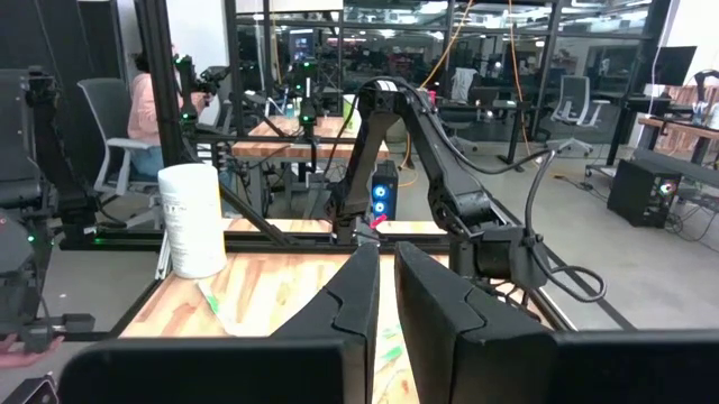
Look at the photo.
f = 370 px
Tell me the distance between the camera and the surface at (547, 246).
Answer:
2.51 m
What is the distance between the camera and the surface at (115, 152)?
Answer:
2.22 m
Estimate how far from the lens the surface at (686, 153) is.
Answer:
2.98 m
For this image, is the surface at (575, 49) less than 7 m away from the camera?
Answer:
yep
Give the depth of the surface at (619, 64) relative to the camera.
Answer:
4.18 m
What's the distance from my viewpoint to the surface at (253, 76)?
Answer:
3.62 m
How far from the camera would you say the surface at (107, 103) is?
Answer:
2.17 m
